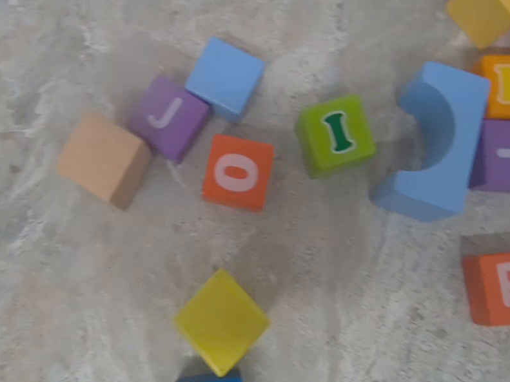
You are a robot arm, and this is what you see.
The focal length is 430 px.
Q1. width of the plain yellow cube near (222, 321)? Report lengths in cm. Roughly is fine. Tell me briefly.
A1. Around 3 cm across.

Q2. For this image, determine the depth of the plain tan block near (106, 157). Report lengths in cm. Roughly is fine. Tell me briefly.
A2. Roughly 19 cm.

